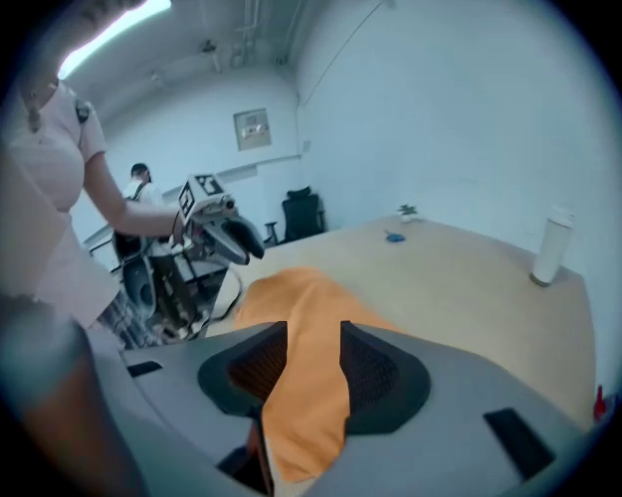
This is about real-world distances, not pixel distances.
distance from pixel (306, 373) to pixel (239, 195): 222.3 cm
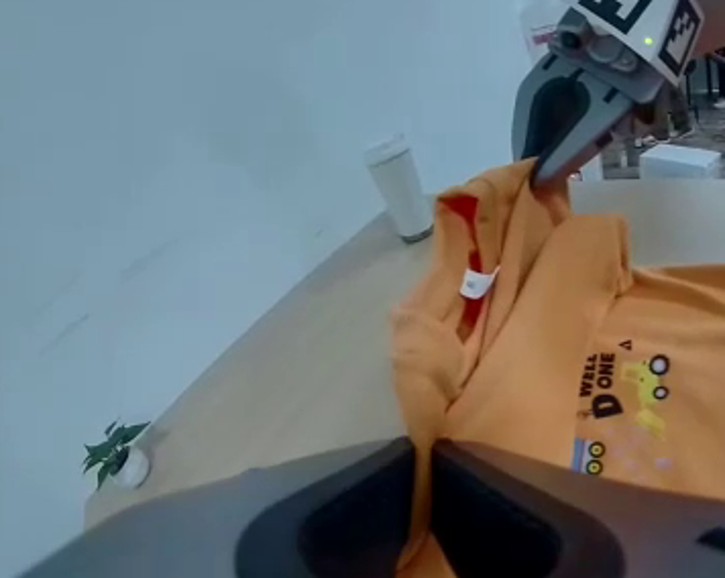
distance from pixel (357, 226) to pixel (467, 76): 83.7 cm
